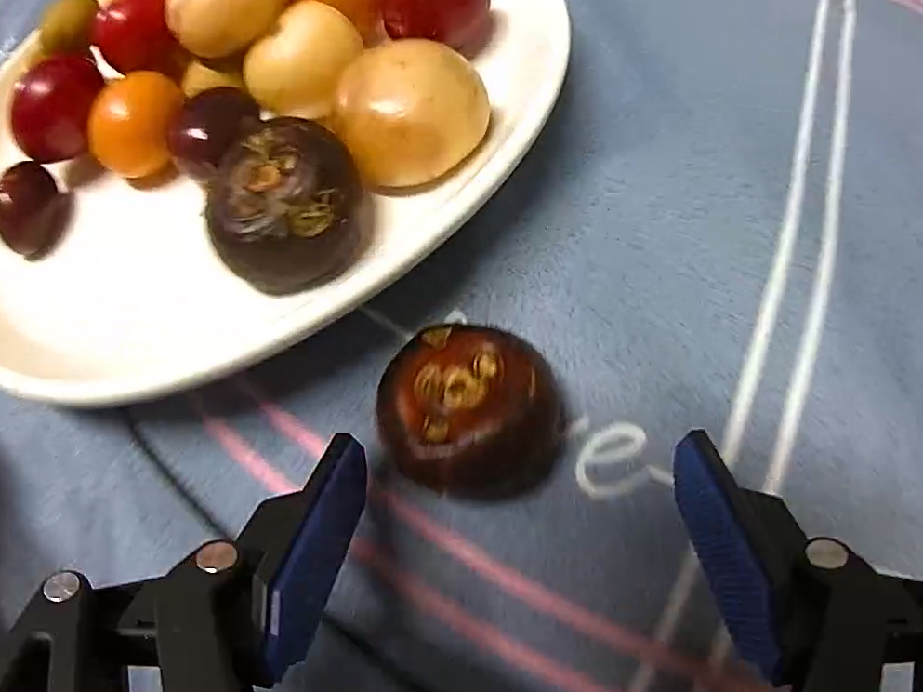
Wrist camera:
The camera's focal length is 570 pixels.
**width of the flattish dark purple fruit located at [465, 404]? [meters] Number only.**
0.041

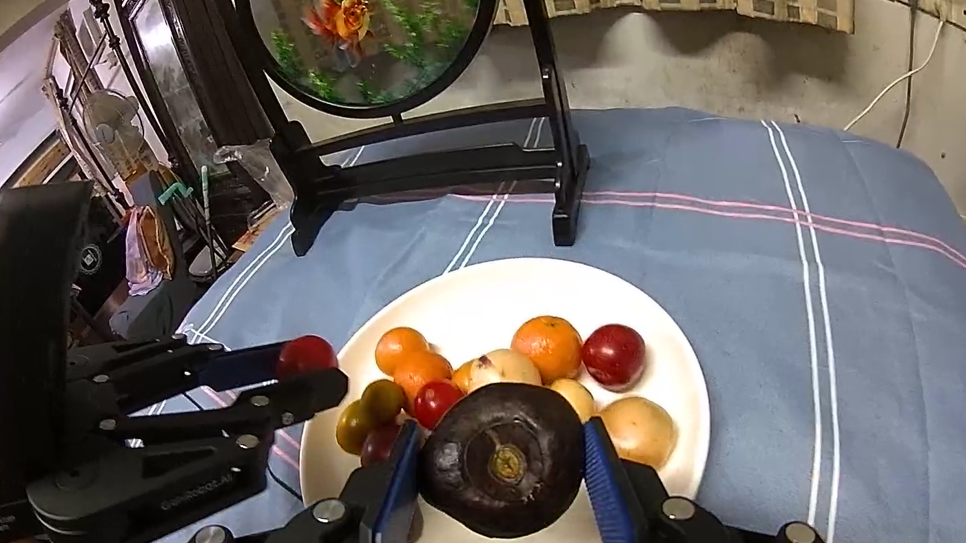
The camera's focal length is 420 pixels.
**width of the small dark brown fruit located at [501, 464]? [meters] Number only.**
0.043

